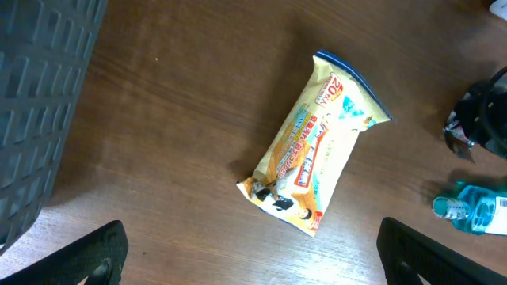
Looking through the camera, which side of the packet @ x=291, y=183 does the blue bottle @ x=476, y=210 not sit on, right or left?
left
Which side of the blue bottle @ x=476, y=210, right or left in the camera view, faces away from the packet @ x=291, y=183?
right
